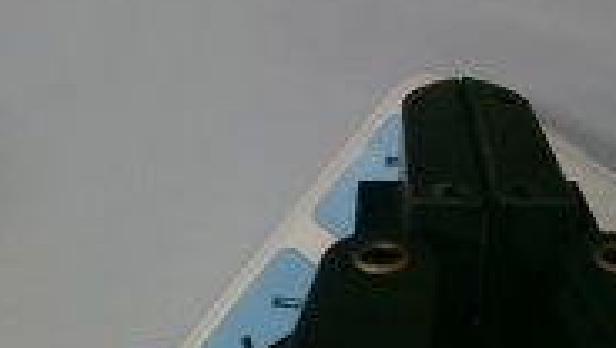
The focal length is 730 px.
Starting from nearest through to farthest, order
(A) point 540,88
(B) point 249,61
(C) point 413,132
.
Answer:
(C) point 413,132, (A) point 540,88, (B) point 249,61

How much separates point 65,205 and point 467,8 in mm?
142

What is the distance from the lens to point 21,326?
0.233m

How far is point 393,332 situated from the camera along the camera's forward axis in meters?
0.062

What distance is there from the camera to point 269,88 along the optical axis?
233mm

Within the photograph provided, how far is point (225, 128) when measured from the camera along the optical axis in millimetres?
234

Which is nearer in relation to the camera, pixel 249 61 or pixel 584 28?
pixel 584 28

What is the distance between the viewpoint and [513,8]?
0.695ft

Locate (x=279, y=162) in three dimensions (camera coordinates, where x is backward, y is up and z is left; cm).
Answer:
(-22.1, 0.4, 0.8)

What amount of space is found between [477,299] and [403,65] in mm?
149

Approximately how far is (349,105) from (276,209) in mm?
38

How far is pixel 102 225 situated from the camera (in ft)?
0.776

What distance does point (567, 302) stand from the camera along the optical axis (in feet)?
0.223

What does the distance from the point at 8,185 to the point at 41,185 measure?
0.014 metres

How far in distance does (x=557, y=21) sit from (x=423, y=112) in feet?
0.440

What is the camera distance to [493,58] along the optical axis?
208 mm

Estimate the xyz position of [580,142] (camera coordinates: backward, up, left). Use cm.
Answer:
(-19.0, 0.8, -7.3)

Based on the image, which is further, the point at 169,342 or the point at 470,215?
the point at 169,342

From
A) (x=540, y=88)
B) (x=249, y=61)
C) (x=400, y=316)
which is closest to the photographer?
(x=400, y=316)

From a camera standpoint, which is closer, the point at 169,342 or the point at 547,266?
the point at 547,266

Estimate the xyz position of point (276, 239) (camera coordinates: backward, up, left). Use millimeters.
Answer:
(-180, -15, 7)

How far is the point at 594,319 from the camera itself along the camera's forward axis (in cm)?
6.3

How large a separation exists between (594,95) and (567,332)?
141 mm
